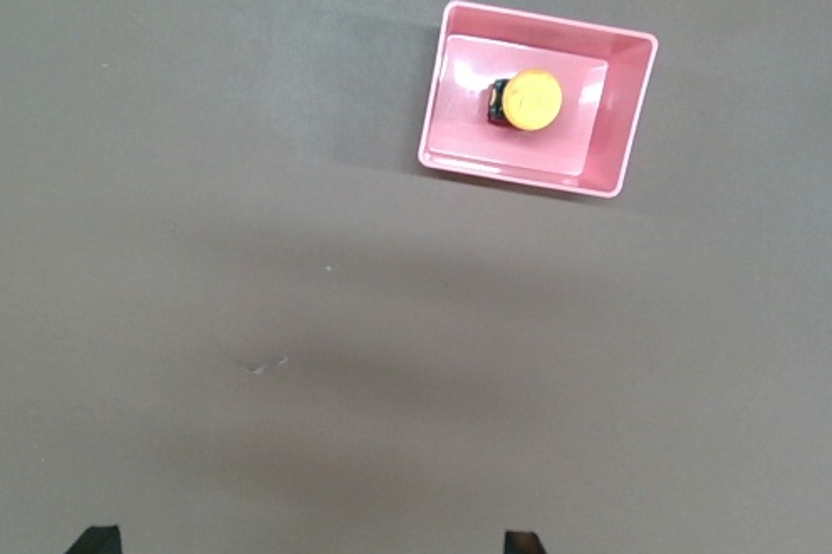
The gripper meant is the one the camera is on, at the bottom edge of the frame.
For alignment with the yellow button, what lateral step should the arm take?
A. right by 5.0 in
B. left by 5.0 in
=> A
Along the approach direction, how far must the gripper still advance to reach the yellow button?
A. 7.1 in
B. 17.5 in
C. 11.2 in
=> C
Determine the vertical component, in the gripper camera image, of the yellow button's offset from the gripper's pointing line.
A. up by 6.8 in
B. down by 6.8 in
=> A
